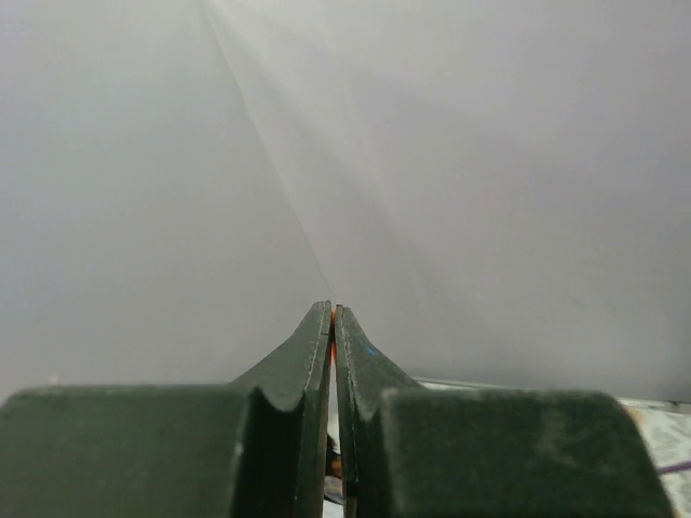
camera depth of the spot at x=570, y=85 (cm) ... 58.1
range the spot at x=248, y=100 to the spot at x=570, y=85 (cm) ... 59.5
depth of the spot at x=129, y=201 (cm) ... 68.5
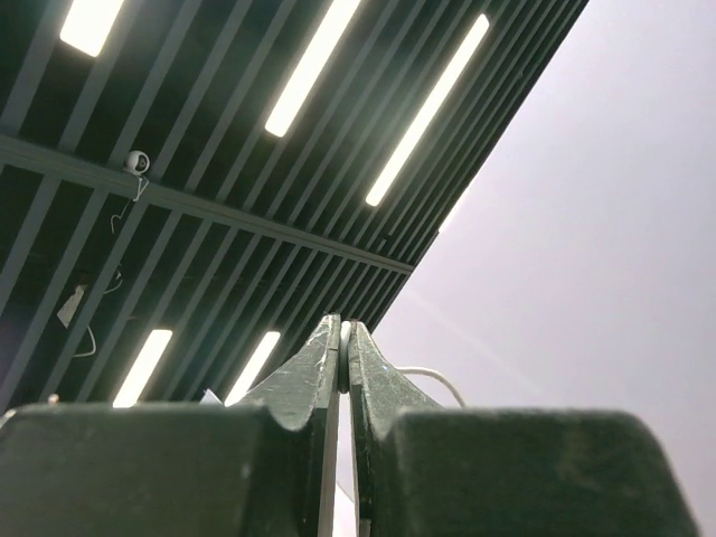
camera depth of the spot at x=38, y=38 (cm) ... 108.9
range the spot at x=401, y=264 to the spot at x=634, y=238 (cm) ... 234.7
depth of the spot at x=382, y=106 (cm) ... 209.7
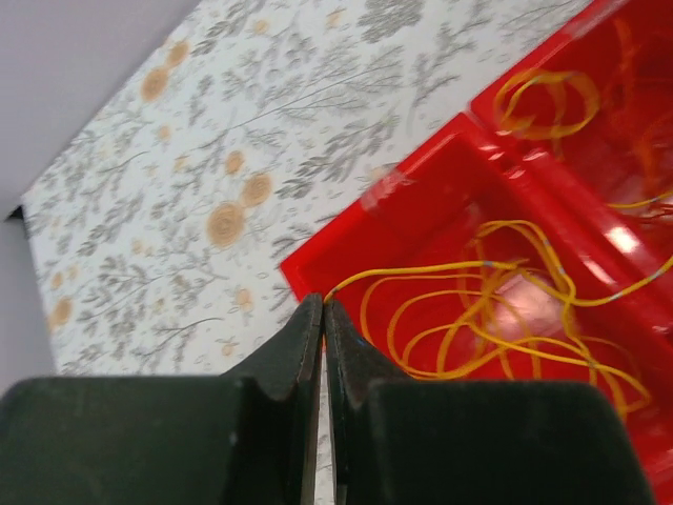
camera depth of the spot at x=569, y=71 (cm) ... 18.1
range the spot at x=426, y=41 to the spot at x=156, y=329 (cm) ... 31.7
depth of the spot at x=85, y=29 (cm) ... 40.9
